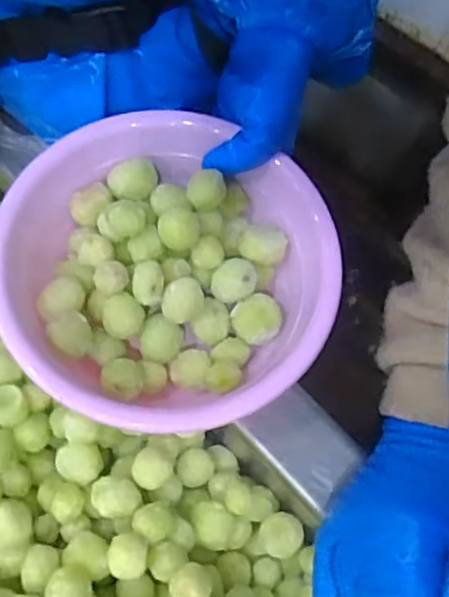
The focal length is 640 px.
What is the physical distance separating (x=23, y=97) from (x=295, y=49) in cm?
19.4

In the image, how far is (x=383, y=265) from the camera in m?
1.56

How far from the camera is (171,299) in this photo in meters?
0.42

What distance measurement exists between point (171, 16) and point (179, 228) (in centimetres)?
15.0

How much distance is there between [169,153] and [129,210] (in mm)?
64

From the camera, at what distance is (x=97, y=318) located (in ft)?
1.44

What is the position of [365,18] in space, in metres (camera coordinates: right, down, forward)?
(0.085, -0.175, 0.397)

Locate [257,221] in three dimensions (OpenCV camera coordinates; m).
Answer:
(0.022, -0.057, 0.467)

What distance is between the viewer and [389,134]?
4.226 ft

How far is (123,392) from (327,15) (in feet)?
0.87

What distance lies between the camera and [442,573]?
14.37 inches

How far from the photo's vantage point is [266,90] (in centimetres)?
40.2

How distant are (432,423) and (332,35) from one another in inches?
9.68

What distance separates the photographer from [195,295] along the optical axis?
425mm

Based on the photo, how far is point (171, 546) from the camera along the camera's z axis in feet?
1.48

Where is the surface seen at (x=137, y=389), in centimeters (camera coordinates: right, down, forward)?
(-5.7, 5.6, 40.4)

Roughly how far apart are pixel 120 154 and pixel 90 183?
29mm

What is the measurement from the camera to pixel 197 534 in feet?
1.54
